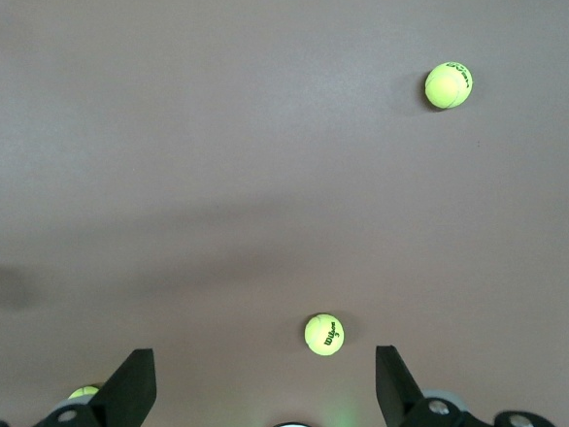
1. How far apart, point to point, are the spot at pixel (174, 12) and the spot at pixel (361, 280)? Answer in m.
It comes to 0.538 m.
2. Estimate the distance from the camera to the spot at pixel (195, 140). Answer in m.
Maybe 0.621 m.
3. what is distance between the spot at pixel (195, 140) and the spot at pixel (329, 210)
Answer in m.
~0.252 m
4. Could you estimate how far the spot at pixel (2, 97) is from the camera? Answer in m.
0.612 m.
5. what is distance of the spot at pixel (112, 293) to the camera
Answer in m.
I'd estimate 0.679 m.
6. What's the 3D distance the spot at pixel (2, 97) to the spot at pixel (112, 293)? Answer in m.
Close to 0.369 m.
